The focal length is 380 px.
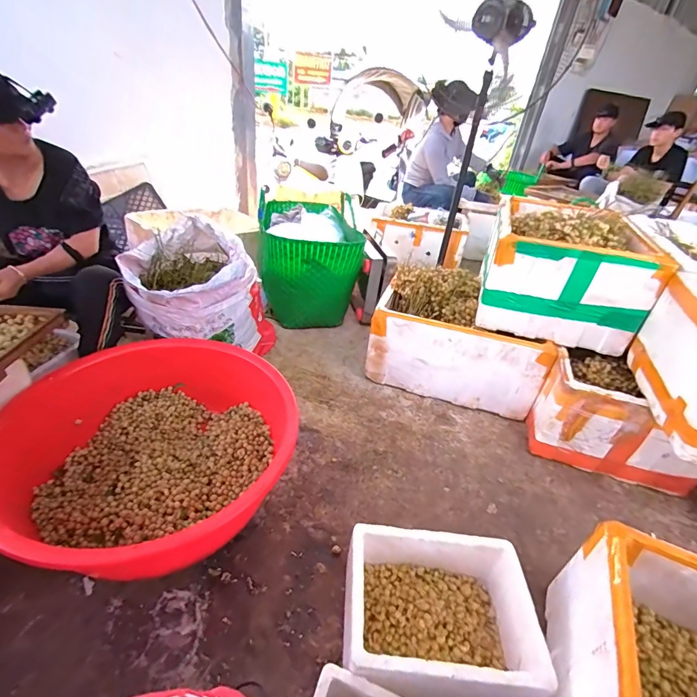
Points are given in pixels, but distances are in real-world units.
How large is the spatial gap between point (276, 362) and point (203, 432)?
1.421 feet

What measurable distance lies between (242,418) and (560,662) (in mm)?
889

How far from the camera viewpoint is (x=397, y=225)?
2.190 meters

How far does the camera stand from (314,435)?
3.853ft

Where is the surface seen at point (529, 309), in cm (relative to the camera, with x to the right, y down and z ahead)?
(54.8, -11.5, 119.5)

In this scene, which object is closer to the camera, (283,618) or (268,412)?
(283,618)

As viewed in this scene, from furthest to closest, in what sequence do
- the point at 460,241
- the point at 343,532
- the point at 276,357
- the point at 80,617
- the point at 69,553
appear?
the point at 460,241
the point at 276,357
the point at 343,532
the point at 80,617
the point at 69,553

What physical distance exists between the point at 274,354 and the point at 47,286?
0.749 m

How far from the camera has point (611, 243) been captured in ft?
3.952

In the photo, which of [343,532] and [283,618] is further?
[343,532]

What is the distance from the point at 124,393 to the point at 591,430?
52.95 inches

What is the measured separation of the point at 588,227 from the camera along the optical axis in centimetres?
120.2

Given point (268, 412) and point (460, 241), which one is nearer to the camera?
point (268, 412)

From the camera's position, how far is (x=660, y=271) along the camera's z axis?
1040mm

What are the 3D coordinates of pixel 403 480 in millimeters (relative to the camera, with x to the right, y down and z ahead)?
(156, 378, 1086)

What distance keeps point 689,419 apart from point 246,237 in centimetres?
165.7

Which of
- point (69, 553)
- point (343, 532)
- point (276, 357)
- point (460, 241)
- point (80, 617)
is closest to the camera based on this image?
point (69, 553)

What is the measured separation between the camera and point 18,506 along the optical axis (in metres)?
0.778

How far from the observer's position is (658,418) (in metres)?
0.968

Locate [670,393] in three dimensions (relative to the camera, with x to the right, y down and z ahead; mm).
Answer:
(751, 109, 930)

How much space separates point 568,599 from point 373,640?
1.291ft

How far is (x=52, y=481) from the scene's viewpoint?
901mm

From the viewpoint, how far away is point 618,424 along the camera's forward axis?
1.079m
